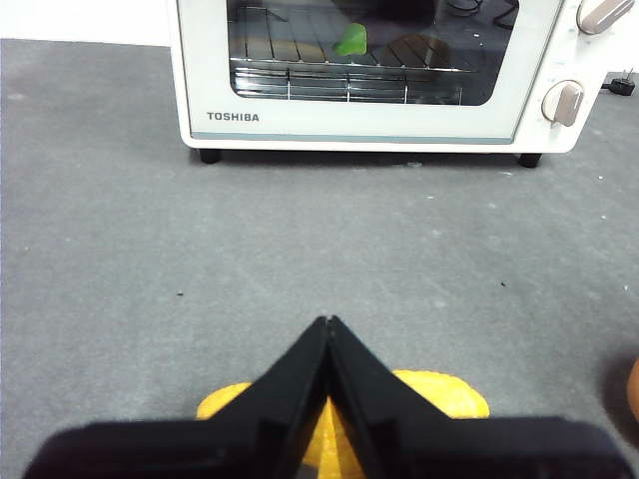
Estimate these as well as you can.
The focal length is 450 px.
more distant: the spot at pixel column 573, row 341 or the spot at pixel column 610, row 197: the spot at pixel column 610, row 197
more distant: the spot at pixel column 59, row 17 or the spot at pixel column 535, row 218: the spot at pixel column 59, row 17
more distant: the spot at pixel column 535, row 211 or the spot at pixel column 7, row 204: the spot at pixel column 535, row 211
